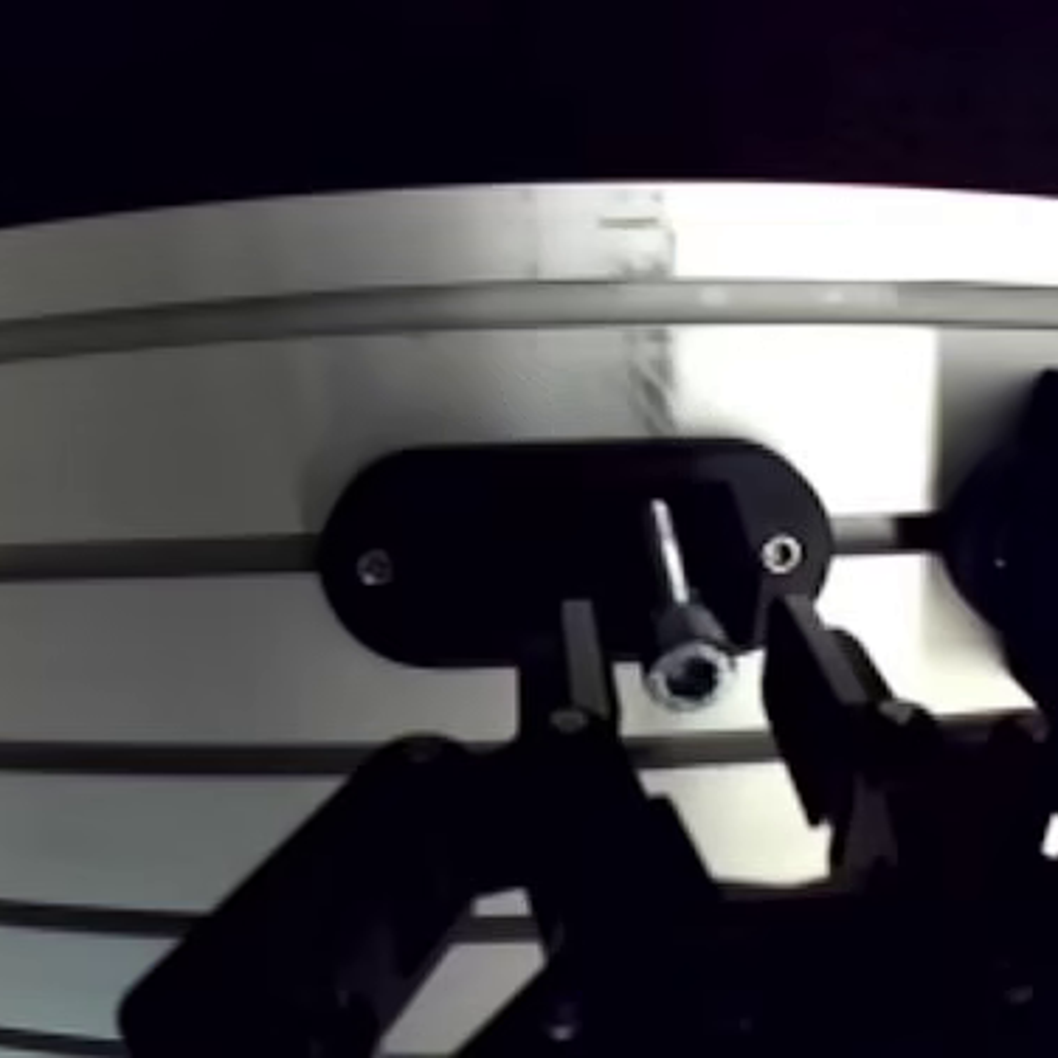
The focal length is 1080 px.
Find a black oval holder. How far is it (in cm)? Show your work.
Pixel: (434, 550)
Edge pixels: (318, 563), (830, 541)
Size in the image = √((830 - 318)² + (563 - 541)²) = 512 px
True size ≈ 10.4 cm
Depth = focal length × true size / size in the image = 1080 × 10.4 / 512 = 21.9 cm
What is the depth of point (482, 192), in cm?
20.2
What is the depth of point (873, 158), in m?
0.20
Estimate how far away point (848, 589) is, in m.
0.23
